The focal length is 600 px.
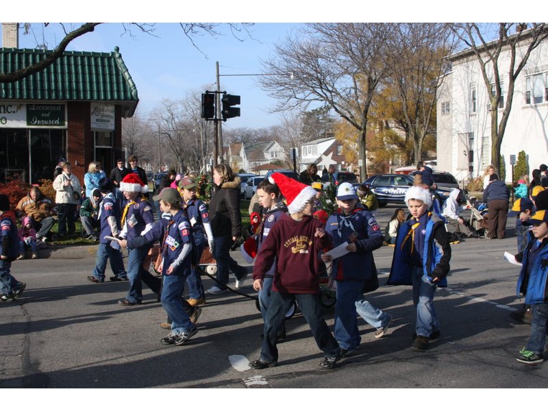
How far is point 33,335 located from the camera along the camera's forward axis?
710cm

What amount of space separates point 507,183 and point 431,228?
30.2 meters

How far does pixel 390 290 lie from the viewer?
9773mm

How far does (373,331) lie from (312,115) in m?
51.2

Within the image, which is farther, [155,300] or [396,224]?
[396,224]

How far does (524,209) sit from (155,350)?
5141mm

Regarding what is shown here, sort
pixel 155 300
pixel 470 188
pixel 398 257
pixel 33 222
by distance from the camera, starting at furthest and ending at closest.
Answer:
pixel 470 188
pixel 33 222
pixel 155 300
pixel 398 257

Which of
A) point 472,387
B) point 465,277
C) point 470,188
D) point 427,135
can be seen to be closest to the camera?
point 472,387

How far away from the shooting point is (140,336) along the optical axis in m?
7.09

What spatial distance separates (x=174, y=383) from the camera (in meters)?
5.47

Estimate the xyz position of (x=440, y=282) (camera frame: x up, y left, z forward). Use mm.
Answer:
(-831, -1798, 6508)

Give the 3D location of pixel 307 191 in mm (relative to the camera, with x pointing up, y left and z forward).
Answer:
(135, -319, 5797)

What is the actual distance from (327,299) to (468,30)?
75.9 feet

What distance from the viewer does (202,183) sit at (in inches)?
630

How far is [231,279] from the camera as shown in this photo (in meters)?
11.0

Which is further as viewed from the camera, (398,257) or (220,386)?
(398,257)

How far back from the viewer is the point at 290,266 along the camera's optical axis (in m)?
5.71

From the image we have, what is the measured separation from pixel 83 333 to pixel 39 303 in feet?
6.35

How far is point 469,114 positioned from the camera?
1548 inches

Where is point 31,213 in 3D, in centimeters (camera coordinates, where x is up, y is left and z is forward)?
(-18, 566, 1410)

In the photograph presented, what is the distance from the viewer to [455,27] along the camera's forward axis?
28000mm

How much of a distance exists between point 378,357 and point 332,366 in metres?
0.64
